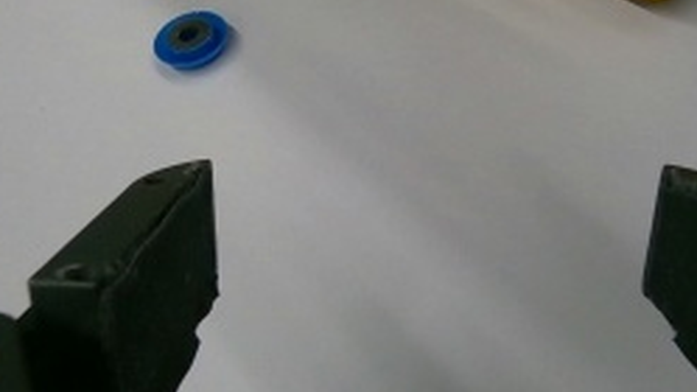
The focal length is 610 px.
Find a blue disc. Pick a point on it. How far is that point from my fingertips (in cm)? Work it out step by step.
Where the fingertips would meet: at (419, 186), depth ≈ 11.2 cm
Blue disc: at (191, 37), depth ≈ 24.3 cm
Ahead = object depth − fingertip depth = 24.3 − 11.2 = 13.1 cm
Right of the fingertips ≈ -8.1 cm
Down from the fingertips ≈ -5.2 cm
Straight-line distance = √(ahead² + right² + down²) = √(13.1² + (-8.1)² + (-5.2)²) = 16.3 cm
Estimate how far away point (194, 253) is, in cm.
8.8
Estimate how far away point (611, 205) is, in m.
0.18
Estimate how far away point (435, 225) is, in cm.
18.4
